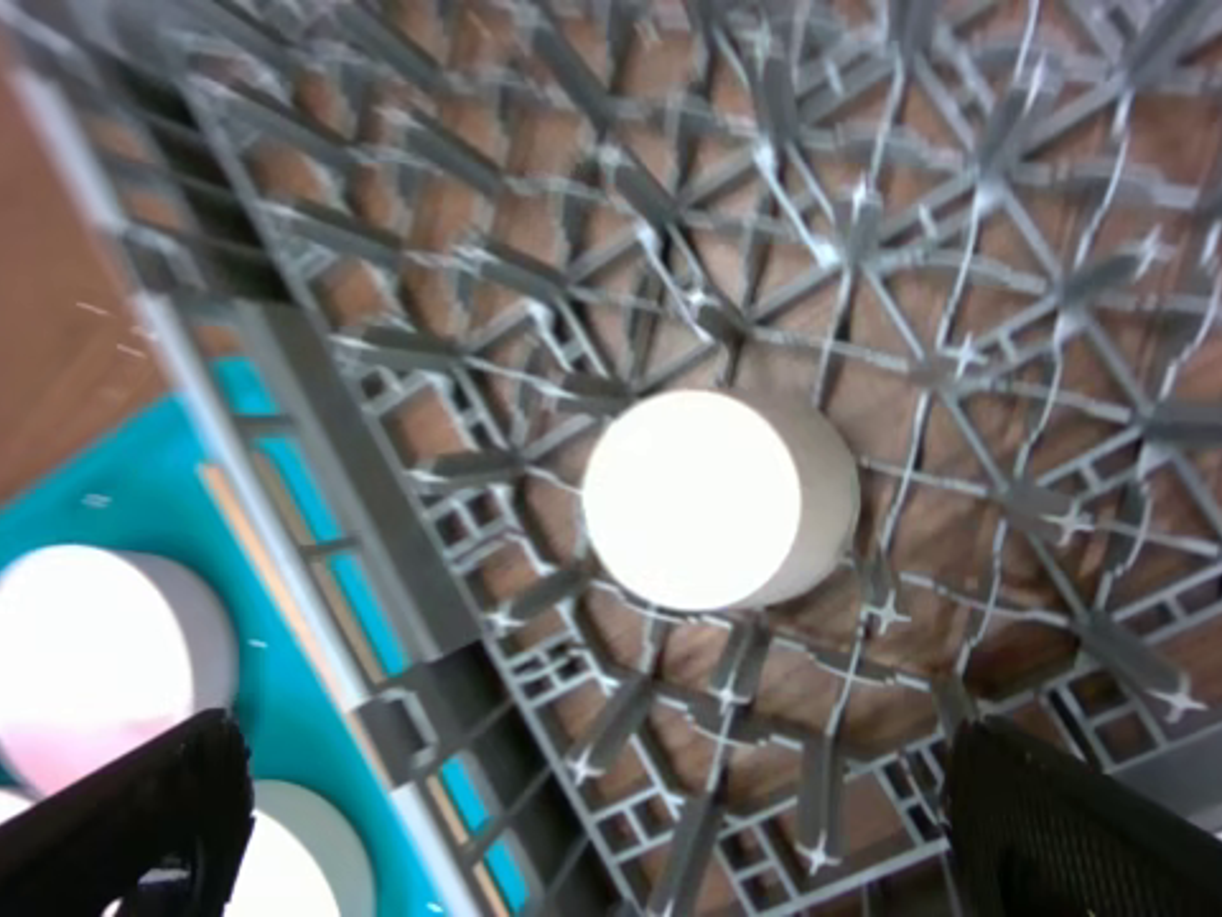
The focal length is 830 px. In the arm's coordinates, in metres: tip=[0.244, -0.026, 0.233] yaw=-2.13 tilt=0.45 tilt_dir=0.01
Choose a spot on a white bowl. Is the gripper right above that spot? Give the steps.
White bowl: pixel (105, 632)
Spot straight below the gripper: (718, 568)
Gap right in the image ≈ -0.283 m
Gap up in the image ≈ -0.060 m
Image right, in the arm's axes = (cos(yaw), sin(yaw)) = (cos(-2.13), sin(-2.13)) = (-0.531, -0.848)
Image up, in the arm's axes = (-sin(yaw), cos(yaw)) = (0.848, -0.531)
Move = gap right × image right + gap up × image up = -0.283 × (-0.531, -0.848) + (-0.060) × (0.848, -0.531) = (0.099, 0.272) m
New position = tip + move = (0.244, -0.026) + (0.099, 0.272) = (0.343, 0.246) m
Length of the move = √(0.099² + 0.272²) = 0.289 m
Lined up (within 0.02 m)? 0.289 ≥ 0.02, so no
